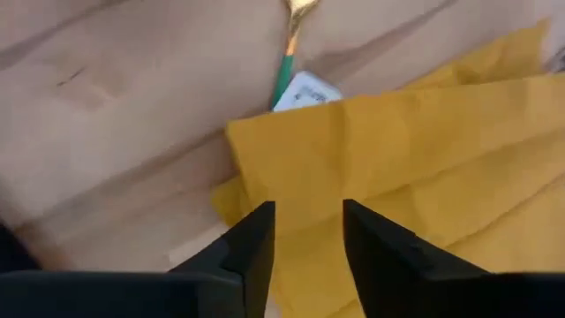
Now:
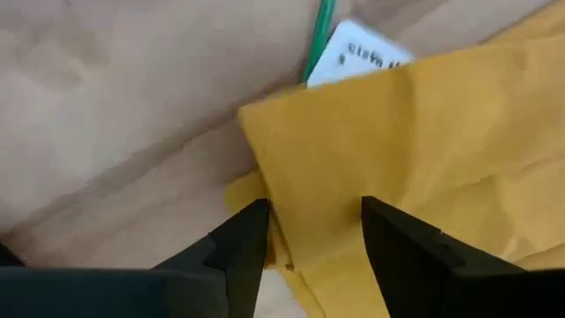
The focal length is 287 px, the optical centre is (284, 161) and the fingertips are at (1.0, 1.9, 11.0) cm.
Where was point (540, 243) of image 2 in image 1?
[448, 236]
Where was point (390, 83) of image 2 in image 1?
[331, 114]
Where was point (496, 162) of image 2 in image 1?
[406, 174]
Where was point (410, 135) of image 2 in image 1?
[346, 149]
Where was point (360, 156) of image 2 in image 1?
[311, 164]
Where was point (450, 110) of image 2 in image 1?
[373, 133]
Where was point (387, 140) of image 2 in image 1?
[331, 154]
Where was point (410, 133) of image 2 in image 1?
[346, 148]
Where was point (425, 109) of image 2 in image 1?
[355, 133]
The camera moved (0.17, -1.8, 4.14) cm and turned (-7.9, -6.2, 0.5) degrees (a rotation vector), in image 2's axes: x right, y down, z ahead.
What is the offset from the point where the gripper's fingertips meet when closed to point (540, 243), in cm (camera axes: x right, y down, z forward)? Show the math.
Same point in image 1: (448, 236)
Lens distortion: small
Corrected for the turn = (448, 236) rotated by (7.9, 6.2, -0.5) degrees = (487, 197)
Shift in x = 487 - 540 = -53 px
Pixels from centre = 487 - 284 = 203 px
Depth = (focal length * move right - pixels from centre * move ahead) / shift = (287 * 0.17 - 203 * 4.14) / (-53) = (48.79 - 840.42) / (-53) = -791.63 / (-53) = 14.9 cm
Right of the camera ≈ 13.5 cm
Down from the camera ≈ 4.3 cm
Offset = (right, down, depth) - fingertips = (13.5, 4.3, 14.9) - (1.0, 1.9, 11.0) = (12.5, 2.4, 3.9) cm
Between the fingers? no
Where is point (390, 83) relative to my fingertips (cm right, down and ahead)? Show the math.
Same point in image 1: (331, 114)
Lens distortion: small
Corrected for the turn = (331, 114) rotated by (7.9, 6.2, -0.5) degrees = (365, 70)
Shift in x = 365 - 390 = -25 px
Pixels from centre = 365 - 284 = 81 px
Depth = (focal length * move right - pixels from centre * move ahead) / shift = (287 * 0.17 - 81 * 4.14) / (-25) = (48.79 - 335.34) / (-25) = -286.55 / (-25) = 11.5 cm
Right of the camera = (x - centre x) * depth / focal length = (390 - 284) * 11.5 / 287 = 4.2 cm
Down from the camera = (y - centre y) * depth / focal length = (83 - 161) * 11.5 / 287 = -3.1 cm
Offset = (right, down, depth) - fingertips = (4.2, -3.1, 11.5) - (1.0, 1.9, 11.0) = (3.2, -5.0, 0.5) cm
Between the fingers? no
